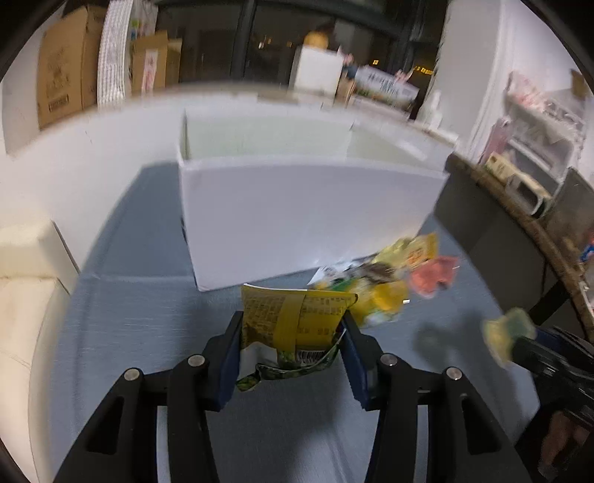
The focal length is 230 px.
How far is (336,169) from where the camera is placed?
0.15m

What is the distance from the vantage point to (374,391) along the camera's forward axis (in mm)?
67

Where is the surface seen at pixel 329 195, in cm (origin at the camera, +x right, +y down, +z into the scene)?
(2.9, -4.7, 17.1)

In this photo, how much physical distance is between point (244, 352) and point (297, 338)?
2.7cm

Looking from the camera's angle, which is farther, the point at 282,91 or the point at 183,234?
the point at 282,91

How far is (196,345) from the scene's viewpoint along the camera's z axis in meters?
0.16

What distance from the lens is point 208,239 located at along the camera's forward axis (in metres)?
0.15

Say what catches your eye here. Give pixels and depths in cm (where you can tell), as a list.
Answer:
- cream sofa (22, 297)
- dark counter (520, 230)
- open white box (308, 212): 17.5 cm
- yellow-green snack packet (293, 323): 10.8 cm

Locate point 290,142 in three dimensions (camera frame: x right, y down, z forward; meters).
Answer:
(-0.004, -0.180, 0.329)

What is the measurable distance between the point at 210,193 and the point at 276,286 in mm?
113

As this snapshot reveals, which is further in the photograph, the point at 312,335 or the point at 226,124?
the point at 226,124

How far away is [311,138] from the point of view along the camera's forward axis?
13.27 inches

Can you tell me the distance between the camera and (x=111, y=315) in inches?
6.04

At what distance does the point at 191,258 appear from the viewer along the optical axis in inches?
6.43

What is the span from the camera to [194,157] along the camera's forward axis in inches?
11.24

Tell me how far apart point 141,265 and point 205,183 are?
5.51 inches

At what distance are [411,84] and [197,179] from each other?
1030 millimetres

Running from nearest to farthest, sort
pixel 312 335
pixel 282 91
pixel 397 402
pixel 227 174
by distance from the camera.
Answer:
pixel 397 402 → pixel 312 335 → pixel 227 174 → pixel 282 91
